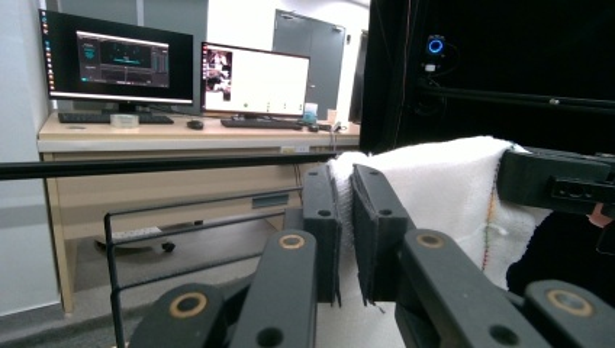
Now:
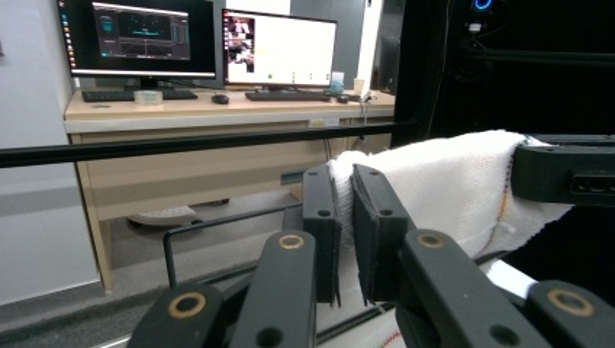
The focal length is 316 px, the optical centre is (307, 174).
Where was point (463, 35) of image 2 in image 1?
[420, 74]
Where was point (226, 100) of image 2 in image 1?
[201, 126]
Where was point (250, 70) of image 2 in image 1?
[226, 98]
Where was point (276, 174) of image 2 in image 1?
[247, 198]
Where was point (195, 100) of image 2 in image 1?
[170, 125]
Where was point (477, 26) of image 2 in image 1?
[432, 67]
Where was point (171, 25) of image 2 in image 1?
[152, 55]
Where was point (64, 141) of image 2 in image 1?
[36, 159]
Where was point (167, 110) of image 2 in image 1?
[142, 133]
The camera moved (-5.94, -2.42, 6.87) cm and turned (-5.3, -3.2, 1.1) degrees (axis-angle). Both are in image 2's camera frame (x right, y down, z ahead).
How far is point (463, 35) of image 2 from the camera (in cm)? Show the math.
Match in image 1: (420, 74)
Lens distortion: small
Corrected for the turn = (420, 74) rotated by (5.3, 3.2, -1.1) degrees = (442, 36)
Parallax in x = 442 - 463 = -21 px
Pixels from centre = 442 - 307 = 135 px
Depth = (focal length * move right - pixels from centre * move ahead) / parallax = (316 * (-5.94) - 135 * 6.87) / (-21) = (-1877.04 - 927.45) / (-21) = -2804.49 / (-21) = 133.5 cm
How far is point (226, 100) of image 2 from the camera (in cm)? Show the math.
Match in image 1: (201, 126)
Lens distortion: small
Corrected for the turn = (201, 126) rotated by (5.3, 3.2, -1.1) degrees = (217, 99)
Parallax in x = 217 - 226 = -9 px, too small to triangulate
Depth: about 139.6 cm
